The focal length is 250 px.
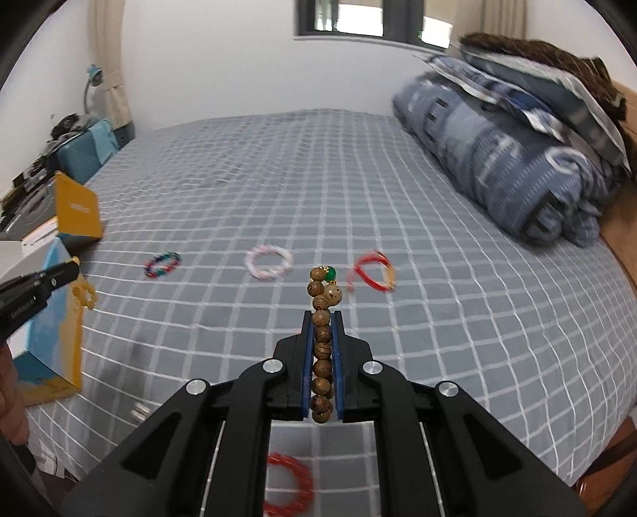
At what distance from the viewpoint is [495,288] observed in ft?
1.023

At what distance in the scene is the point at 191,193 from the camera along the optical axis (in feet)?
1.820

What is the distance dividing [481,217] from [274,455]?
0.610 meters

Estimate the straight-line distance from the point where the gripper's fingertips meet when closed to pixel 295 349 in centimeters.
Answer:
4.5

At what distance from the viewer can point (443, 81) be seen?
2.036 ft

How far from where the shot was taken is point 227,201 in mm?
519

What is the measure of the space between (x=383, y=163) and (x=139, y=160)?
98.5 centimetres

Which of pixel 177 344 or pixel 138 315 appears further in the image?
pixel 138 315

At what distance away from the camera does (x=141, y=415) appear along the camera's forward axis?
17.0 cm

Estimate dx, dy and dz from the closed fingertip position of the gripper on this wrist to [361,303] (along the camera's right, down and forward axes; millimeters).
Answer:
(46, 21, 181)

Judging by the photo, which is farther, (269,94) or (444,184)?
(269,94)

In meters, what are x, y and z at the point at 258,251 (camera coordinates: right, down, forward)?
(-0.105, -0.012, 0.377)

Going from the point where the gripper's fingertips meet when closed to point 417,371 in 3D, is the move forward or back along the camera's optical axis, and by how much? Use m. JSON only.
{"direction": "forward", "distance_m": 0.112}

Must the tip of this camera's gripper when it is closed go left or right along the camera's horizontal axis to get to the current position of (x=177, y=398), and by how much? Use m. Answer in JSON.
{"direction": "left", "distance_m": 0.043}

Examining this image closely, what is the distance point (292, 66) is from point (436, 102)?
659mm

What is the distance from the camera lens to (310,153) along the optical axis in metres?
0.736

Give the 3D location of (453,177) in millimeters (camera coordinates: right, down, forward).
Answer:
(399, -251, 657)

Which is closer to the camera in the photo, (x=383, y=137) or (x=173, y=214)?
(x=173, y=214)

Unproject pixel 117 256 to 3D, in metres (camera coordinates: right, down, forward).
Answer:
(-0.419, -0.005, 0.364)

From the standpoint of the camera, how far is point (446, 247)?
1.297 ft

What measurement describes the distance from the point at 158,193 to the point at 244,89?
691mm

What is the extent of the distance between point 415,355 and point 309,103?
1103 millimetres

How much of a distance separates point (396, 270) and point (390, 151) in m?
0.571

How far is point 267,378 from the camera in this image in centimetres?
6.7

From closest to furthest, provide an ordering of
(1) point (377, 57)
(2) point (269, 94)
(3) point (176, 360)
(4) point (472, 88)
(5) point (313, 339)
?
(5) point (313, 339) → (3) point (176, 360) → (4) point (472, 88) → (1) point (377, 57) → (2) point (269, 94)

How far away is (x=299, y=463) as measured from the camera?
17.0 cm

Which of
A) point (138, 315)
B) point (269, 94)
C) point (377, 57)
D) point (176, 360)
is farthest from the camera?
point (269, 94)
